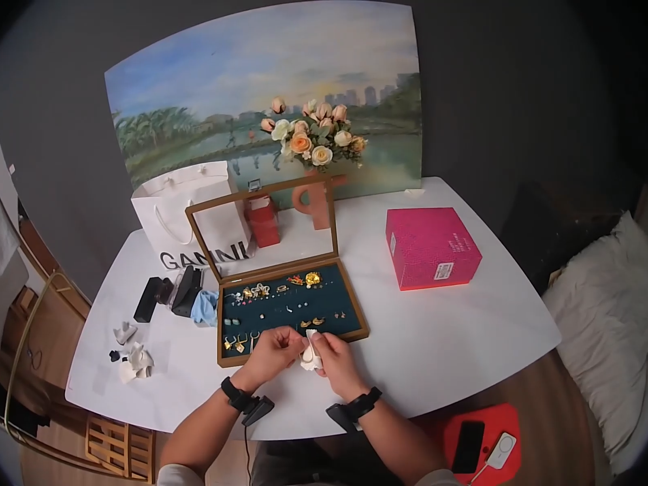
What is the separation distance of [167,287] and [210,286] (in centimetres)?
16.4

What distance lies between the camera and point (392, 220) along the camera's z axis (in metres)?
0.70

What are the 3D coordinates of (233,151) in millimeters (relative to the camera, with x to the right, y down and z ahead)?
(-327, -338, 824)

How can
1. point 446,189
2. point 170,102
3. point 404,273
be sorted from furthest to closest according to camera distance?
point 446,189 → point 170,102 → point 404,273

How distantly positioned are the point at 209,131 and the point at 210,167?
0.20 m

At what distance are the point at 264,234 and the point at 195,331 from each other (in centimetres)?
39.3

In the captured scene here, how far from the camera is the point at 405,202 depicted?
0.93m

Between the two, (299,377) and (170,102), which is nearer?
(299,377)

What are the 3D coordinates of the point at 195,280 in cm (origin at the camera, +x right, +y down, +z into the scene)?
(-39.6, 11.4, 68.7)

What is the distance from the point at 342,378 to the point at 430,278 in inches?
13.73

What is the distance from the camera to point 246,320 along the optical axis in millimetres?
580

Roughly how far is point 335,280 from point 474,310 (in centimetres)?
39.7

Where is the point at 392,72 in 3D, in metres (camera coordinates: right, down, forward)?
(0.257, -0.638, 0.740)

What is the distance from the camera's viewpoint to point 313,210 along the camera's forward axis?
833 mm

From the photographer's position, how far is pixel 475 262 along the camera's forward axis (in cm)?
55.4

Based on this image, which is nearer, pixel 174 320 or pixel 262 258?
pixel 174 320

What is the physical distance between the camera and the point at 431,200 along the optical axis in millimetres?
904

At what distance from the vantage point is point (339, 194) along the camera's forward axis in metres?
0.99

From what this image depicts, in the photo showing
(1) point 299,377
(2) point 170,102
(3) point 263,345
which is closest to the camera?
(3) point 263,345

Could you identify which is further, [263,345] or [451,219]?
[451,219]

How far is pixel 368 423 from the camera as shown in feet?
1.18

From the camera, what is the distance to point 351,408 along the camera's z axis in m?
0.37

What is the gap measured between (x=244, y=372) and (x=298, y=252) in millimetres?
456
